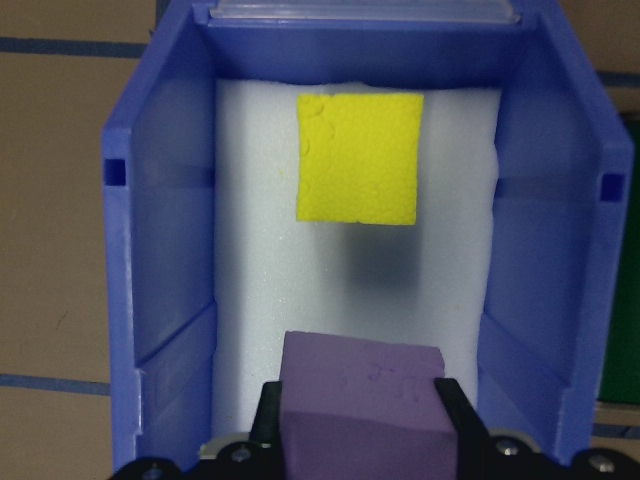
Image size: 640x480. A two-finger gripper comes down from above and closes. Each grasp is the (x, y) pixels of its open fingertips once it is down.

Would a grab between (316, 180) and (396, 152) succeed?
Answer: No

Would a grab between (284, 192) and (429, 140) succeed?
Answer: Yes

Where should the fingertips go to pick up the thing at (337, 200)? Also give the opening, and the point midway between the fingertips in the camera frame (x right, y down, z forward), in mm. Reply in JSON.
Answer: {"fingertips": [[282, 161], [429, 163]], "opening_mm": 78, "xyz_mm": [17, -41, 245]}

